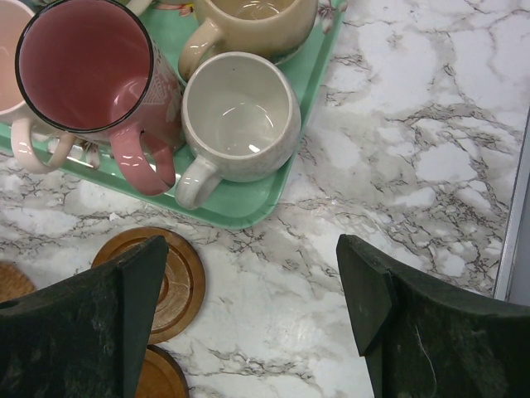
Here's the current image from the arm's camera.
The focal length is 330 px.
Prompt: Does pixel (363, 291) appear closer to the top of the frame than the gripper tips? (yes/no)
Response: No

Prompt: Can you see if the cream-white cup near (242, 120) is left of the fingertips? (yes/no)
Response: Yes

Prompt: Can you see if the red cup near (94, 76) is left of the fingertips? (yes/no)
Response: Yes

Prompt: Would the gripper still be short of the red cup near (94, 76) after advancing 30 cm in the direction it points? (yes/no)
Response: No

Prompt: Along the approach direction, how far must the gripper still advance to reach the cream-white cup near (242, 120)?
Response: 17.4 cm

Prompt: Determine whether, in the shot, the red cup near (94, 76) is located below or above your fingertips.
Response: Above

